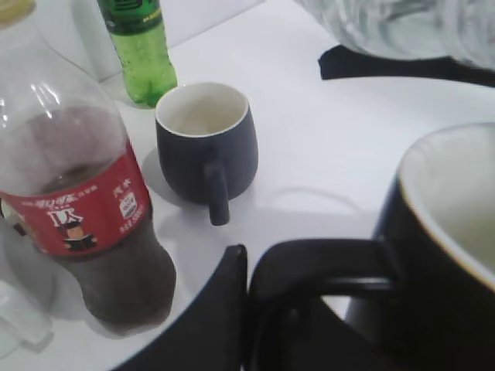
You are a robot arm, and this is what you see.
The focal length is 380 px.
Q1. Determine whether the dark blue-grey mug is narrower than 0.04 m. (Y/N)
A1. N

Q2. the dark blue-grey mug or the cup nearer to camera
A2. The cup, it seems.

